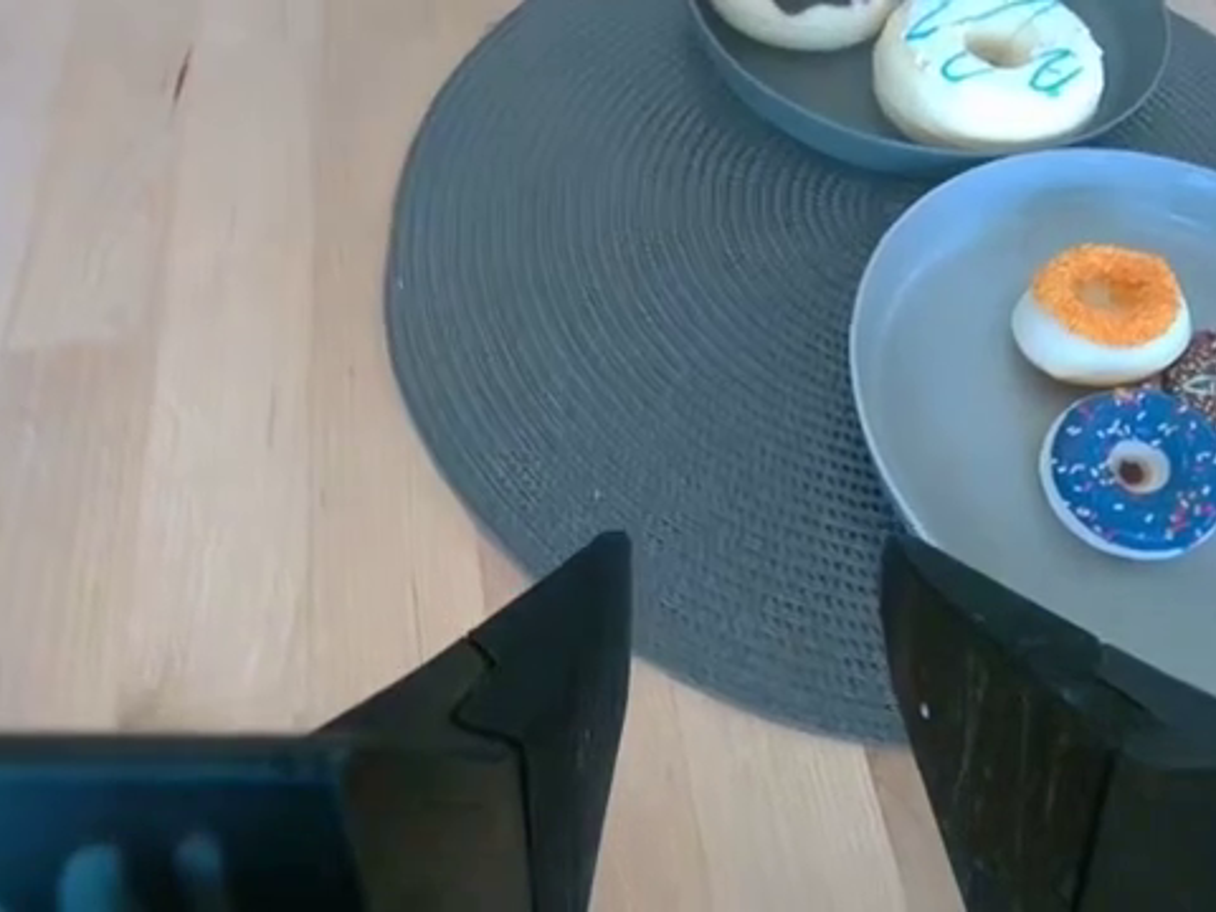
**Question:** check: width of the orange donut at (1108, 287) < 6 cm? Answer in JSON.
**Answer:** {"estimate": true}

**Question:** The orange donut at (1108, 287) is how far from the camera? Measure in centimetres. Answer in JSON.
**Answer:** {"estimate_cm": 24.9}

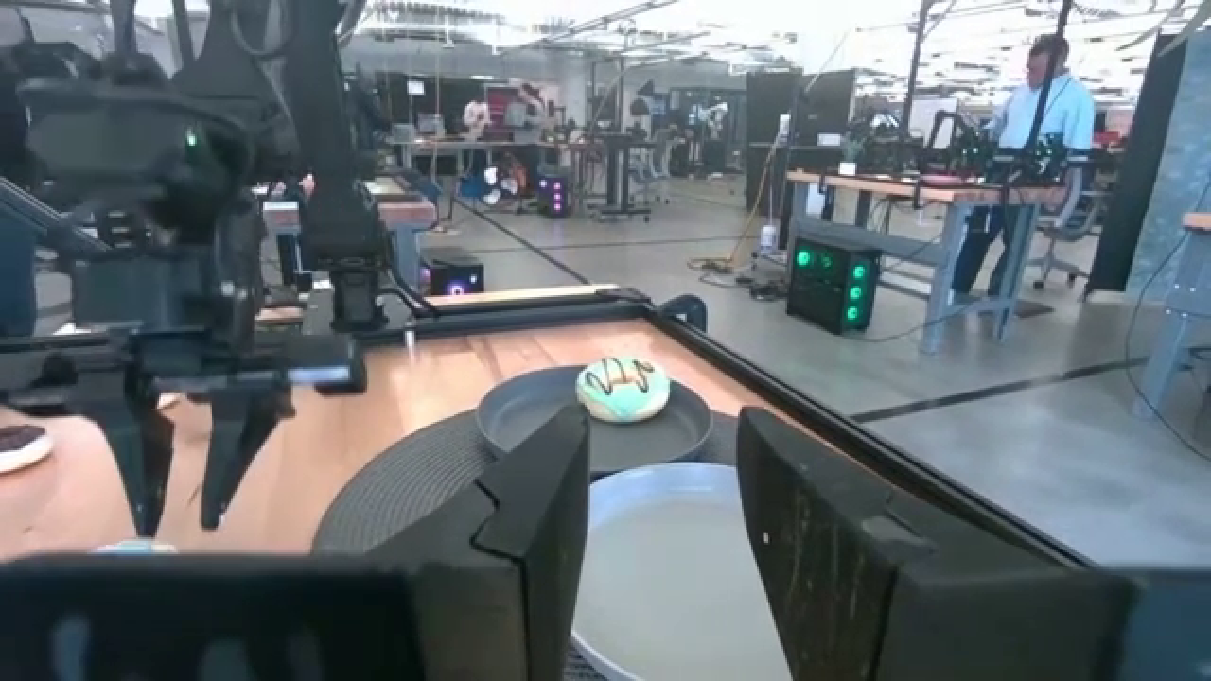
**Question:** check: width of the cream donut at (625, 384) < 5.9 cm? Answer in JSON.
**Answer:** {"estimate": false}

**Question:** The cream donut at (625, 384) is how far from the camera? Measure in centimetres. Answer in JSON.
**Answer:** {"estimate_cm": 53.2}

